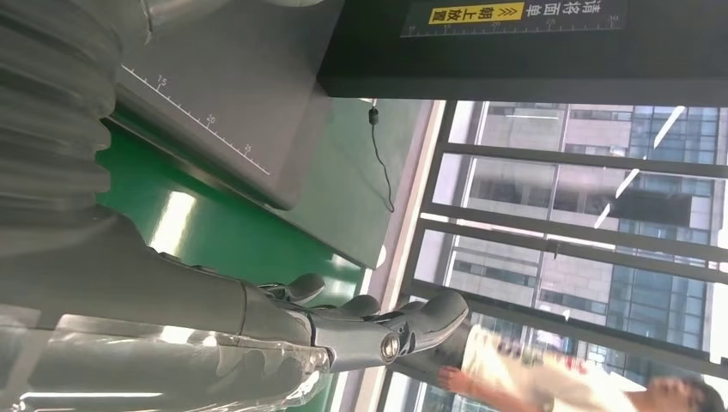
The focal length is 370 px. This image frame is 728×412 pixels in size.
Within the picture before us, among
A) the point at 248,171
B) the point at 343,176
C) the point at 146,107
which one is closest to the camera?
the point at 146,107

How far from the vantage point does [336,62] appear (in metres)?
0.406

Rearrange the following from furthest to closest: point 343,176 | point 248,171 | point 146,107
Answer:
point 343,176, point 248,171, point 146,107

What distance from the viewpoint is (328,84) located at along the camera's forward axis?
0.415 meters

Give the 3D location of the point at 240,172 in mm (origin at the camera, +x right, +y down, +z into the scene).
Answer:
(-113, -36, 342)

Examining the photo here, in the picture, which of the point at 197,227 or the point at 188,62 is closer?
the point at 188,62

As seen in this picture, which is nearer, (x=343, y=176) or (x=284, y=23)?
(x=284, y=23)

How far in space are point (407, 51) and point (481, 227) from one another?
2653 mm

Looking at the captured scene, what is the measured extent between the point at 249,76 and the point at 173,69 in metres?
0.073

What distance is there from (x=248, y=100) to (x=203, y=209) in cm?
12.9

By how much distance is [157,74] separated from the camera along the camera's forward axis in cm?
25.4

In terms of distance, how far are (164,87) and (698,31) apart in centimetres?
39.3

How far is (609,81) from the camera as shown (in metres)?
0.293

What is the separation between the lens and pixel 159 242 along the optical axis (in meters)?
0.352

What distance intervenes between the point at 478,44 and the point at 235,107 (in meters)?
0.229

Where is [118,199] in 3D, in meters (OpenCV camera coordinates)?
(-0.206, -0.010, 0.310)

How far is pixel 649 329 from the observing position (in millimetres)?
2296

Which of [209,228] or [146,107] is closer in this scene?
[146,107]

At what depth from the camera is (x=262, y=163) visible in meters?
0.361

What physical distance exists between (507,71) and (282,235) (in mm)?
340

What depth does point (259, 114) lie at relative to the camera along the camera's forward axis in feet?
1.135

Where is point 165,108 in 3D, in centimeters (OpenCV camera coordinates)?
(-14.2, -7.4, 26.5)

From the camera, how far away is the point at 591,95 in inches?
12.22
